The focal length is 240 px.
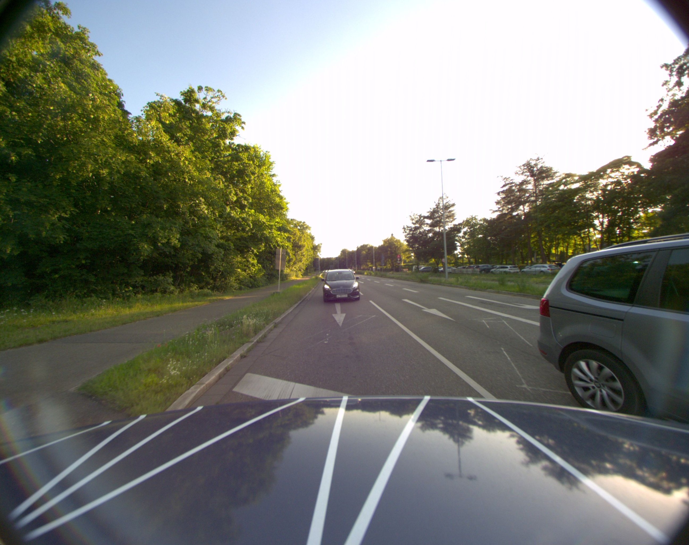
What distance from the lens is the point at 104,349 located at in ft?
17.9

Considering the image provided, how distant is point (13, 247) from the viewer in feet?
26.8

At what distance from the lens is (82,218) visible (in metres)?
9.99

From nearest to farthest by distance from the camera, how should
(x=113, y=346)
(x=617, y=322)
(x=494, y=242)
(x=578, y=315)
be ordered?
(x=617, y=322)
(x=578, y=315)
(x=113, y=346)
(x=494, y=242)

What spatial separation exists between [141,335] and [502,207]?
64.2m

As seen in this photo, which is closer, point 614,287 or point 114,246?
point 614,287

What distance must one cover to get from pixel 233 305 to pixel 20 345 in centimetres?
687

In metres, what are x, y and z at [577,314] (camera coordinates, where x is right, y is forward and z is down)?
(2.44, 2.55, 0.41)

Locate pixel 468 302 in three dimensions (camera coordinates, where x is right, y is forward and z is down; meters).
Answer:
(5.37, 10.57, 1.20)

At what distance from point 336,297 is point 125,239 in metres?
9.09

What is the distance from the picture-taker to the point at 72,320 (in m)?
8.11

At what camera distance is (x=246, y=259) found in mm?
19177

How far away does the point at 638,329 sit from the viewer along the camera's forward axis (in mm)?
2032

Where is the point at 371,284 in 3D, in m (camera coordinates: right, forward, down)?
(2.52, 23.66, 0.95)

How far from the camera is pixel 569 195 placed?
1456 inches

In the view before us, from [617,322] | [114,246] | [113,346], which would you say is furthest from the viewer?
[114,246]

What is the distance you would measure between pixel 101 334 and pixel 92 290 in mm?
6071

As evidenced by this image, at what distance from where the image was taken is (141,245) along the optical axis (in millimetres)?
10255

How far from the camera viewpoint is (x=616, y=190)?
32415 mm

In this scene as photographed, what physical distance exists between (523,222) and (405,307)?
45.6m

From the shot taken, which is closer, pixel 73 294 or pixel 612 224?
pixel 73 294

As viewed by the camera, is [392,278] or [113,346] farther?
[392,278]

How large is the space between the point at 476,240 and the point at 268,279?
5262 centimetres
